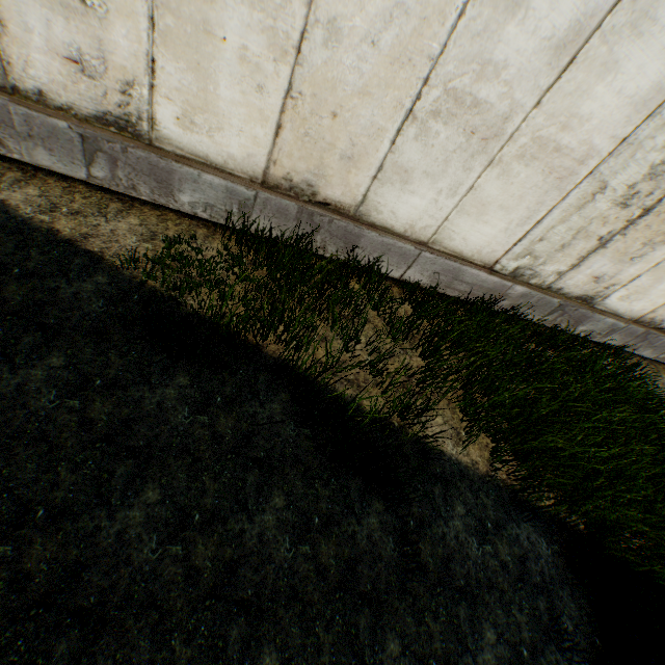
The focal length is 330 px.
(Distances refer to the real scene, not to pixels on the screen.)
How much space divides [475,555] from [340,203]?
4223 mm

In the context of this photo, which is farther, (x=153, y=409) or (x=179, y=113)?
(x=179, y=113)

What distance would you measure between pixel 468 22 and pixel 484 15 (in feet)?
0.45

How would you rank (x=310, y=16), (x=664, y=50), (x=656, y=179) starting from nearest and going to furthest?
(x=310, y=16) → (x=664, y=50) → (x=656, y=179)

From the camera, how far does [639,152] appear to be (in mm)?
3885

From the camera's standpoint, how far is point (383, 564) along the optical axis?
2943 mm

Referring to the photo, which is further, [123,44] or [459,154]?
[459,154]

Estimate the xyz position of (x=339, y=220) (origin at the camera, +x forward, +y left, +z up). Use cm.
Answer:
(443, -9, 149)

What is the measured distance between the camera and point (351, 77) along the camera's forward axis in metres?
3.21

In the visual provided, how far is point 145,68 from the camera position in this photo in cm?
310

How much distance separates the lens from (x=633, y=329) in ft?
21.9

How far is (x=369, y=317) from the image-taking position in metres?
4.77

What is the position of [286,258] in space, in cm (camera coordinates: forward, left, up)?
(411, 57, 92)

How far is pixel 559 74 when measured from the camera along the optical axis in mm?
3252

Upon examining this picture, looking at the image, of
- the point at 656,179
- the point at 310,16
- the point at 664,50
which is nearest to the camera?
the point at 310,16

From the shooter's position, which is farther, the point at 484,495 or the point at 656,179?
the point at 656,179

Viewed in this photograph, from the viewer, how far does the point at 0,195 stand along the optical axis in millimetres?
3512

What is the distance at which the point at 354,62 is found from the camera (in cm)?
312

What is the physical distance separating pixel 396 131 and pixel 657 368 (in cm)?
871

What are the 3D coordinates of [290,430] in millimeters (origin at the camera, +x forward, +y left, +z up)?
(3309, 419, -977)

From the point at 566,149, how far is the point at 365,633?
5.23 meters

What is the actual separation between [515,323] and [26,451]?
19.9 ft

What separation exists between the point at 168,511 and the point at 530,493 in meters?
3.77
